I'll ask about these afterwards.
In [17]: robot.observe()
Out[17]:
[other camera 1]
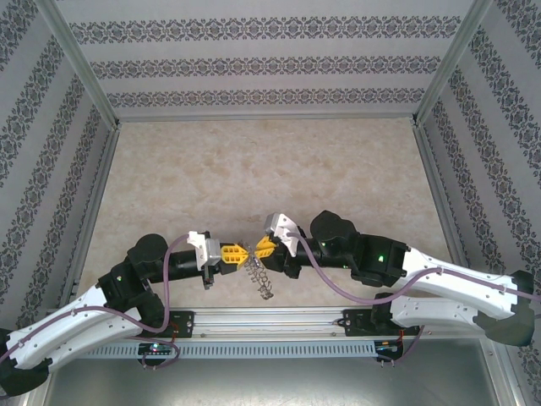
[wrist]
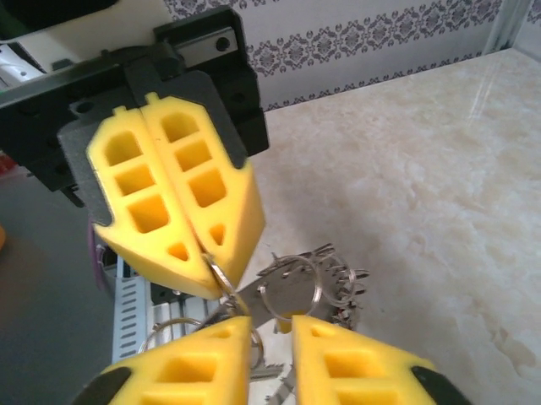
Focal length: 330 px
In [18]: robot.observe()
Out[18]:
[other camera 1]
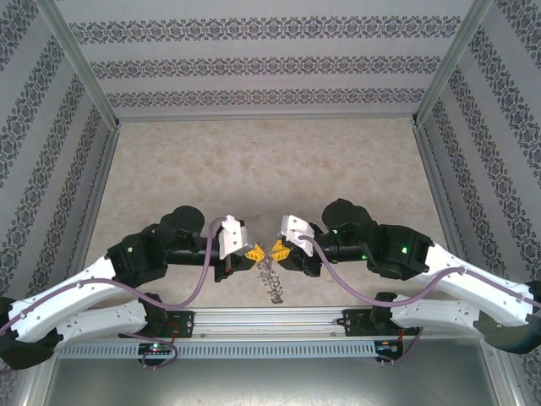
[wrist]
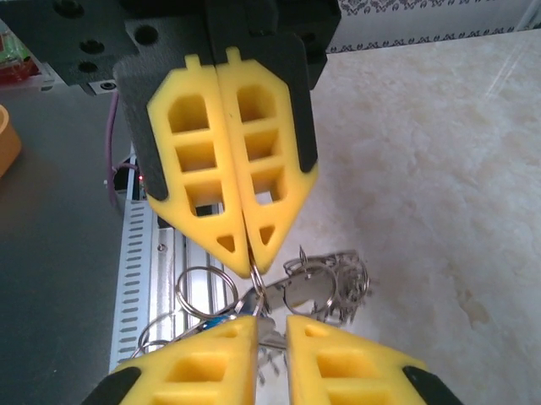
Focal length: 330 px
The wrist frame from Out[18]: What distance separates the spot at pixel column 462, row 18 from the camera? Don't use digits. seven hundred seven millimetres
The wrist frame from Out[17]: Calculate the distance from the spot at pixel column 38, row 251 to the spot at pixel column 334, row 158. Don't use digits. four hundred seventy-one millimetres
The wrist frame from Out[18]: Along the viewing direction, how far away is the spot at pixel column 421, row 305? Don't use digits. three hundred seventy-eight millimetres
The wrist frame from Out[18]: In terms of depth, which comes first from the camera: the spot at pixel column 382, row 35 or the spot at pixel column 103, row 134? the spot at pixel column 103, row 134
